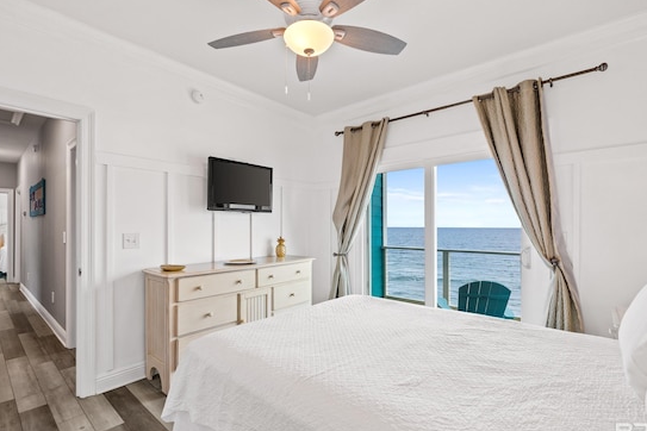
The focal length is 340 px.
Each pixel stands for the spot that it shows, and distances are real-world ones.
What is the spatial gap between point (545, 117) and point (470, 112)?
0.61 metres

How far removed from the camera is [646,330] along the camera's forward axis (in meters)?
1.05

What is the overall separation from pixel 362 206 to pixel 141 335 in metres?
2.46

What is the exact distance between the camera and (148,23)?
7.59 ft

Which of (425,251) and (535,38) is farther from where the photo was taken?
(425,251)

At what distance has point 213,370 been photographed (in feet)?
4.49

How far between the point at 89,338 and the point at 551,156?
3.73 m

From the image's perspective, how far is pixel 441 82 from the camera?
322cm

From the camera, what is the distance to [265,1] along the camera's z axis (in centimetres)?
211

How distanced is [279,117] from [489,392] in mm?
3550

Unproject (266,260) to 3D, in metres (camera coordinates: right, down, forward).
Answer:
(-0.60, 0.47, 3.48)

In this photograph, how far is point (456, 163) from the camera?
3272 mm

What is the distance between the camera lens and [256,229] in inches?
145

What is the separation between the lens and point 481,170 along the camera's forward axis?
3163 mm

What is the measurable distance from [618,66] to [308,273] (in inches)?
119

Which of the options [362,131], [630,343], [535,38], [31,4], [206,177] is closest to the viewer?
[630,343]

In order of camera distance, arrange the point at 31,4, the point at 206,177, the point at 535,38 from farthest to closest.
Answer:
the point at 206,177, the point at 535,38, the point at 31,4

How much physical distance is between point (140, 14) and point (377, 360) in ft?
8.36

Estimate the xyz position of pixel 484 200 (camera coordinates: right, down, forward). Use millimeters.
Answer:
(1473, -134, 3147)

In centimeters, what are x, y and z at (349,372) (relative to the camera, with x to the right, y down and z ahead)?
(9, 56, 120)

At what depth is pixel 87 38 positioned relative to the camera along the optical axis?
239 centimetres

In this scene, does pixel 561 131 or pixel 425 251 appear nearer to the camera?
pixel 561 131

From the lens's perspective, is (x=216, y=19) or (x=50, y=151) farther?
(x=50, y=151)
